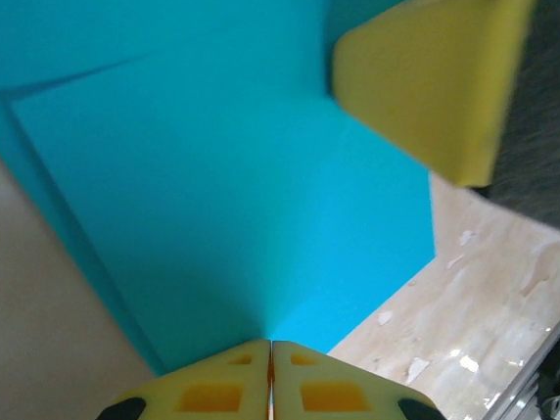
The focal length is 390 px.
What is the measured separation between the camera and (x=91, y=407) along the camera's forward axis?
0.251 feet

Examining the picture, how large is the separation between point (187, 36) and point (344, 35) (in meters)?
0.034

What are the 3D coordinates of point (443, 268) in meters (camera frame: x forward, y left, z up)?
(0.146, -0.061, -0.022)

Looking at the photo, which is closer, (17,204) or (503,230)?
(17,204)

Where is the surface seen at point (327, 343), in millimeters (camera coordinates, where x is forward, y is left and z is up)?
(116, -14, -40)

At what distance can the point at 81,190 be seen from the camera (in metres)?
0.064

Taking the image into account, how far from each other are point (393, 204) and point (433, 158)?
0.046m

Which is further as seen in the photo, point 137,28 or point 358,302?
point 358,302

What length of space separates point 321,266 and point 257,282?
21 mm

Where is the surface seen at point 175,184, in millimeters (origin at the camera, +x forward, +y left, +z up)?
(74, 20, 5)

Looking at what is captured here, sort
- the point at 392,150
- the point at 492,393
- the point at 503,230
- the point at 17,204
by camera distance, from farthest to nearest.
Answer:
the point at 492,393 → the point at 503,230 → the point at 392,150 → the point at 17,204

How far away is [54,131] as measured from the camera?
0.059 meters

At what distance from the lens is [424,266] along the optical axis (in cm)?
13.7

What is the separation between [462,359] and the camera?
18.3cm

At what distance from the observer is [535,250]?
0.197 metres

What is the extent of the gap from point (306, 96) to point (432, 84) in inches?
1.11

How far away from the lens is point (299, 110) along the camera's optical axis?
0.282ft

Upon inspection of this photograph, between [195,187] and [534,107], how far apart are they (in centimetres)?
5.9

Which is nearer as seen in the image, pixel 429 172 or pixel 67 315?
pixel 67 315

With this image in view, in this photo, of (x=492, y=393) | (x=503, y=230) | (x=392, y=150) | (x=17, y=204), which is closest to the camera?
(x=17, y=204)

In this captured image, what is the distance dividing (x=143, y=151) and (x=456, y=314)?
0.149m

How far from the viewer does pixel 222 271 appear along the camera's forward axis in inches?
3.38

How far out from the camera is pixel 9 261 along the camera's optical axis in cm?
6.1
